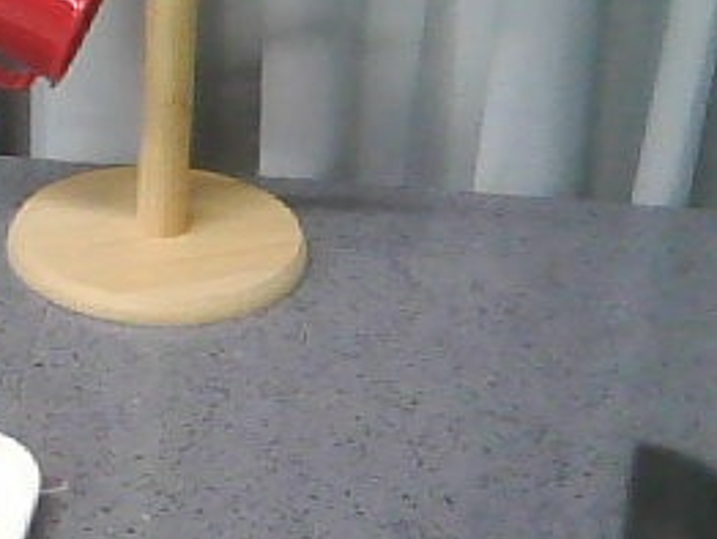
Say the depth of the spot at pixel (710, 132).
77.6 cm
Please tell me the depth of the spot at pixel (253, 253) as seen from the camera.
65.2 cm
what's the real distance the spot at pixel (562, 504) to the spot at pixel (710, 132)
32.1 cm
